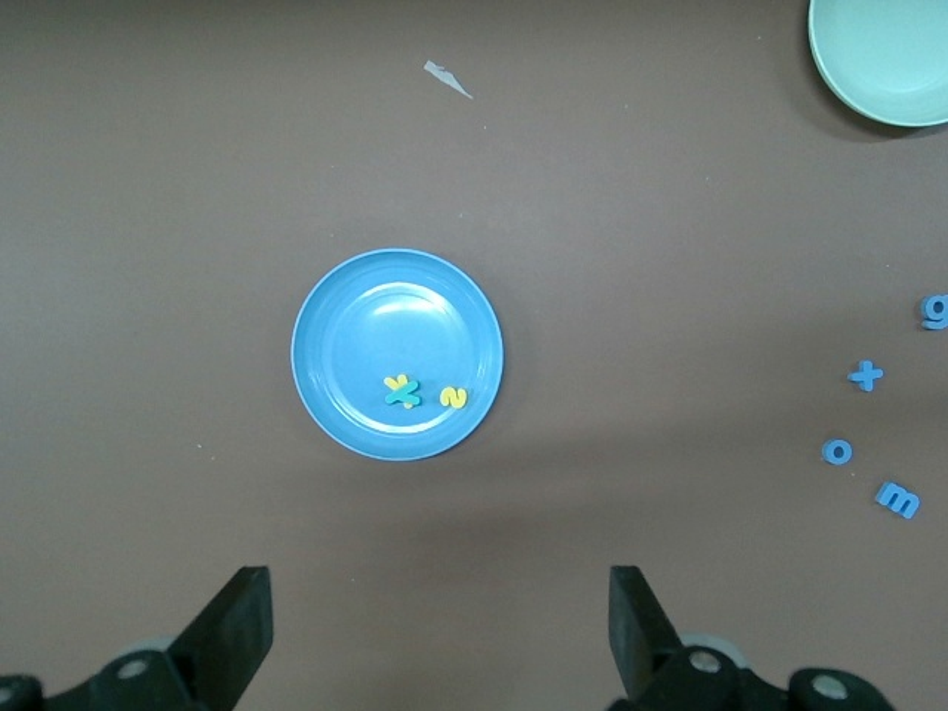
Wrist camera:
Input: tool tip to the blue plate at (396, 326), in tool frame
Report lengths in mm. Use signs: + is right and up and forward.
Output: -69, 62, 391
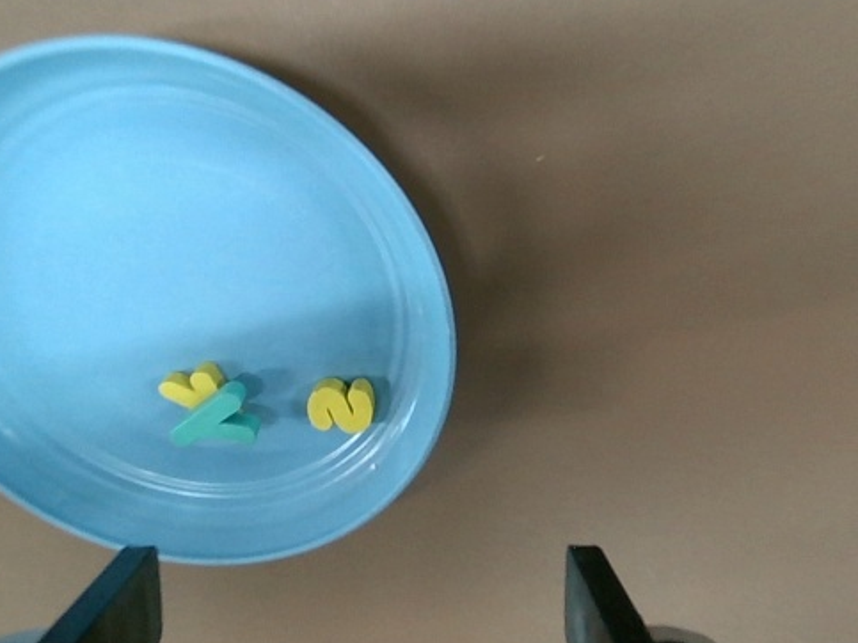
Input: tool tip to the blue plate at (105, 214), in tool frame
Report lengths in mm. Count right and up and forward as positive.
Output: -93, 85, 76
